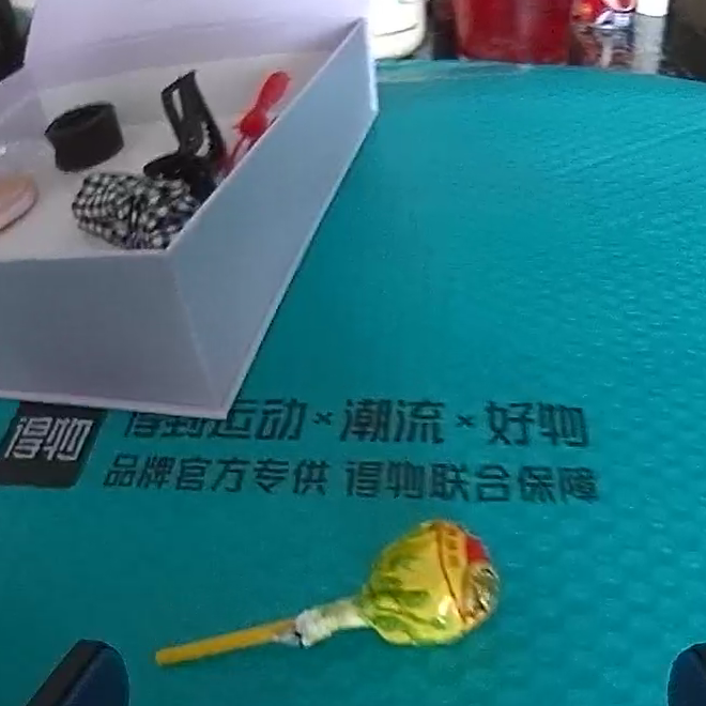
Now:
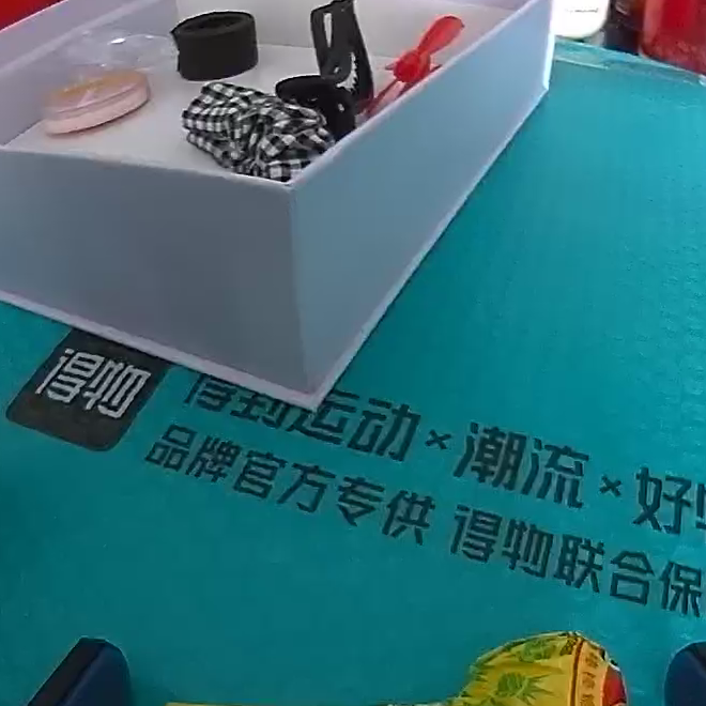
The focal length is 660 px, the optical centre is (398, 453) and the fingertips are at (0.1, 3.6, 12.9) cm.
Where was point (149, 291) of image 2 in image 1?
[75, 359]
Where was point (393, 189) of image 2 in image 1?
[255, 231]
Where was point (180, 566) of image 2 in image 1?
[146, 553]
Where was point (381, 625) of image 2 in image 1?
[304, 556]
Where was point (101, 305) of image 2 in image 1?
[39, 378]
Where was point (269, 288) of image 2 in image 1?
[168, 332]
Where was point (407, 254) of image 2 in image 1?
[277, 279]
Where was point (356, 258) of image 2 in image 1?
[236, 293]
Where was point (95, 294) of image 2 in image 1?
[32, 371]
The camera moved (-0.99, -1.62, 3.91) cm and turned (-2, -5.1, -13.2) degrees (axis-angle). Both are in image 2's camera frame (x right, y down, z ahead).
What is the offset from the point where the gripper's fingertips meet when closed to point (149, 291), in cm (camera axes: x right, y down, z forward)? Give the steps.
In image 1: (75, 359)
Lens distortion: too large to triangulate
Depth by eye ≈ 14.4 cm
Right of the camera ≈ -5.9 cm
Down from the camera ≈ -3.8 cm
Offset = (right, down, depth) - fingertips = (-5.9, -3.8, 14.4) - (0.1, 3.6, 12.9) = (-6.0, -7.4, 1.5) cm
Would the fingertips close on that exact spot? no
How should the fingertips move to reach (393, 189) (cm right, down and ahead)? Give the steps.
In image 1: (255, 231)
Lens distortion: too large to triangulate
Depth by eye ≈ 14.5 cm
Right of the camera ≈ -0.1 cm
Down from the camera ≈ -6.1 cm
Offset = (right, down, depth) - fingertips = (-0.1, -6.1, 14.5) - (0.1, 3.6, 12.9) = (-0.2, -9.7, 1.6) cm
Would the fingertips close on that exact spot? no
